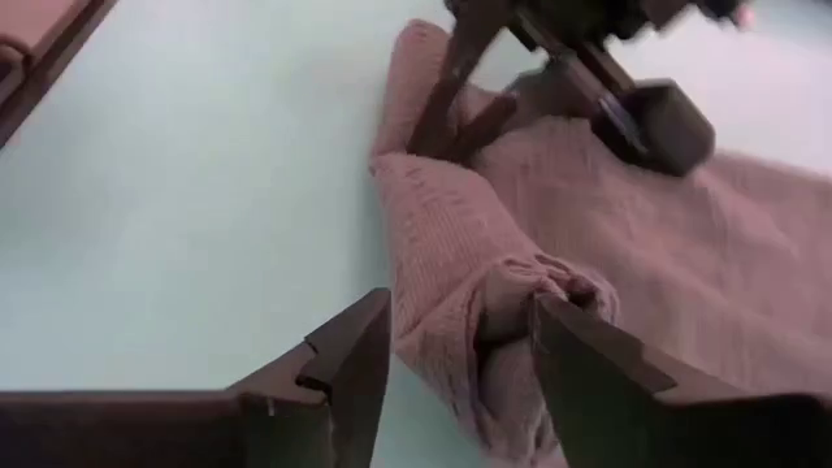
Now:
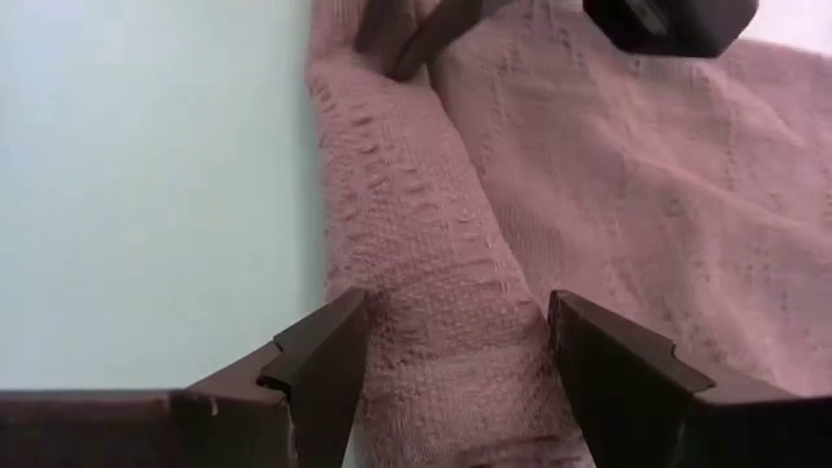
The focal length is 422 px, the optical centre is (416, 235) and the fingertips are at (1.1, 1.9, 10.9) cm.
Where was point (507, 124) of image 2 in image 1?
[522, 213]
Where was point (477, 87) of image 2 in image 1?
[501, 183]
